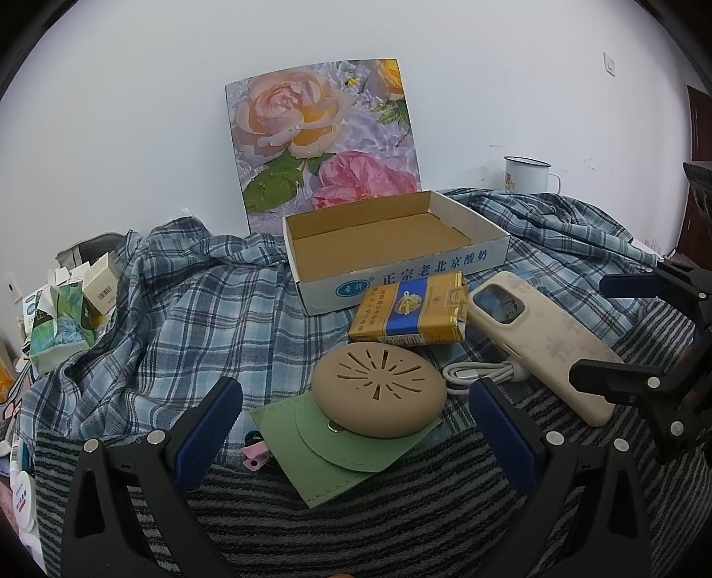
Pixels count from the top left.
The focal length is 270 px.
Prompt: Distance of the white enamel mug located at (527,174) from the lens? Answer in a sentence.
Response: By my estimate, the white enamel mug located at (527,174) is 16.4 in from the camera.

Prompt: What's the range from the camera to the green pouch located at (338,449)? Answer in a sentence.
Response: The green pouch located at (338,449) lies at roughly 4.9 in from the camera.

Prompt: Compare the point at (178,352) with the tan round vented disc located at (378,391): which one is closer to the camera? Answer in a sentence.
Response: Measured from the camera, the closer of the point at (178,352) and the tan round vented disc located at (378,391) is the tan round vented disc located at (378,391).

